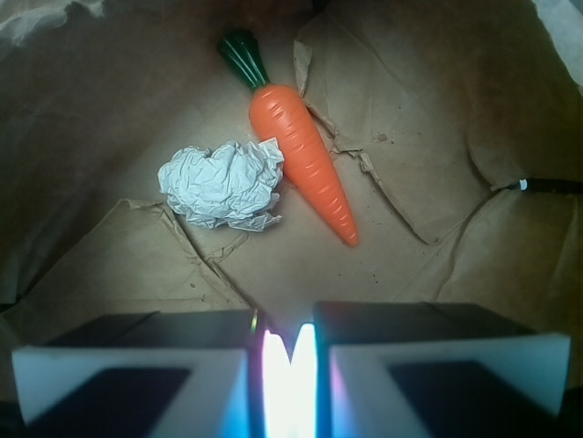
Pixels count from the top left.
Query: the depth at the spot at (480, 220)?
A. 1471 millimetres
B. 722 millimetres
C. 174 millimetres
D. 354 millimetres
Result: C. 174 millimetres
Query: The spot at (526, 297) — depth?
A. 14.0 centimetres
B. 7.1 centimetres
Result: A. 14.0 centimetres
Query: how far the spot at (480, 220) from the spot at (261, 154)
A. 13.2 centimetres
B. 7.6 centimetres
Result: A. 13.2 centimetres
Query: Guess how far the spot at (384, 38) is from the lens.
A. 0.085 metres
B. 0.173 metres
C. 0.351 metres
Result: B. 0.173 metres
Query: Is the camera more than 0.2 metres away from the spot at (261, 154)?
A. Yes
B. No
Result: B. No
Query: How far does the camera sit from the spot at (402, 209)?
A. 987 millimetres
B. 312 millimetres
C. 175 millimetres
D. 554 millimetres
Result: C. 175 millimetres
